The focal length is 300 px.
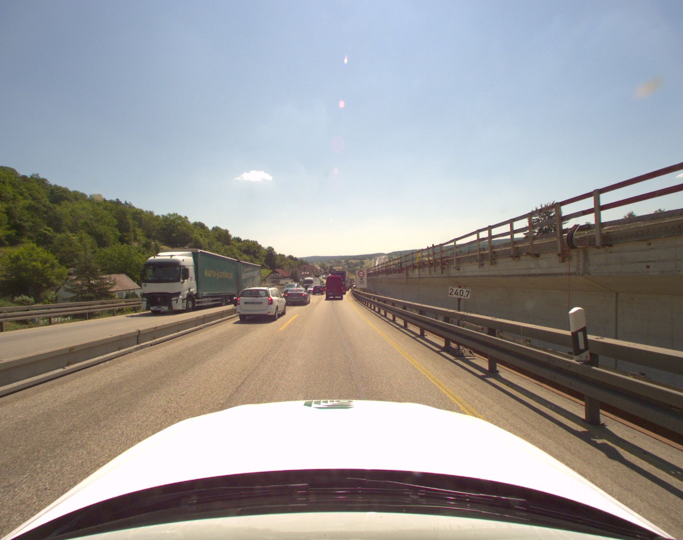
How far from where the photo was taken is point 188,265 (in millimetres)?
18430

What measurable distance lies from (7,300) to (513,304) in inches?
2689

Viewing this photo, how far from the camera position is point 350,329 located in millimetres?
10639

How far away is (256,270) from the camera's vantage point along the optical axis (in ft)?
110

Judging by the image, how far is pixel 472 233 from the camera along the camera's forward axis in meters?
15.9

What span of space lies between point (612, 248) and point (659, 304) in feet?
6.05

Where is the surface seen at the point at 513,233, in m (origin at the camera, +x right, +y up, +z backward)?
(6.74, 1.39, -12.46)

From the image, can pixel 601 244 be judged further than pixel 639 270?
Yes

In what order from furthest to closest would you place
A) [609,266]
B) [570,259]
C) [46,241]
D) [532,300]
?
[46,241], [532,300], [570,259], [609,266]

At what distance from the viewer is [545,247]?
36.2 feet

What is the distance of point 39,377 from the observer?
14.8 ft

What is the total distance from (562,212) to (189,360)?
37.9ft

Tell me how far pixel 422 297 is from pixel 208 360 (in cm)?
2449

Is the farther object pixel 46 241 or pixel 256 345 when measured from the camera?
pixel 46 241

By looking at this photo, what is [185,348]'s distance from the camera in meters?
7.35

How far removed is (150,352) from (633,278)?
12343mm

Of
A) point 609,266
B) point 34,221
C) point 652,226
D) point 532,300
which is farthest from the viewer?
point 34,221

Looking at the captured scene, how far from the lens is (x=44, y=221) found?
75850 millimetres

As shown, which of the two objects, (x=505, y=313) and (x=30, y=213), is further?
(x=30, y=213)

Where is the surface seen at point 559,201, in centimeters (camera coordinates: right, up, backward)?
(682, 212, -1010)

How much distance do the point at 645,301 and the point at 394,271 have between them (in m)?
26.7

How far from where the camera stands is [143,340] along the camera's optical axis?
292 inches

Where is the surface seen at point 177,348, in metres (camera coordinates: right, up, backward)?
(-4.28, -2.00, -7.46)
